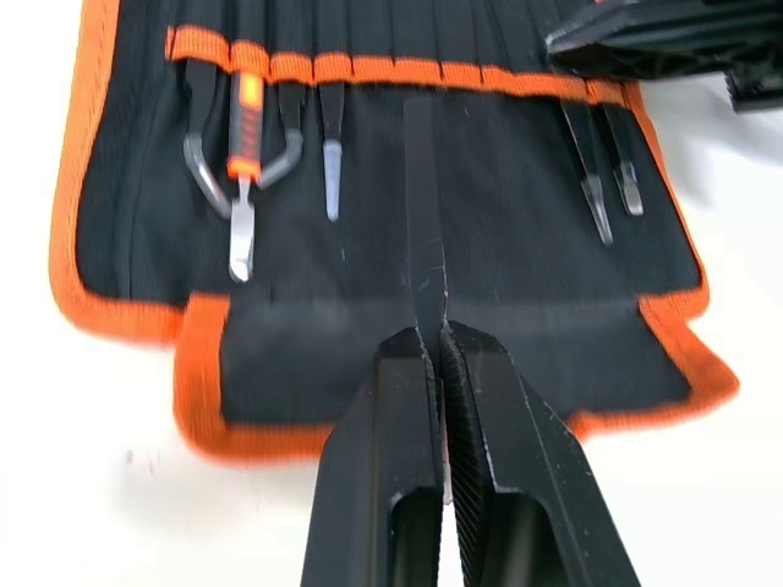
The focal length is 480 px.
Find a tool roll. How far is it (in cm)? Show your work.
Position in the image: (585, 280)
Edges: (53, 230), (685, 230)
Span in pixels = 685 - 53 = 632 px
Real span ≈ 20.5 cm
Depth = focal length * real span / span in pixels = 480 * 20.5 / 632 = 15.6 cm
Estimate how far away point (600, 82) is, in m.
0.191
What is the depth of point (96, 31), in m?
0.151
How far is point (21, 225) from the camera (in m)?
0.127
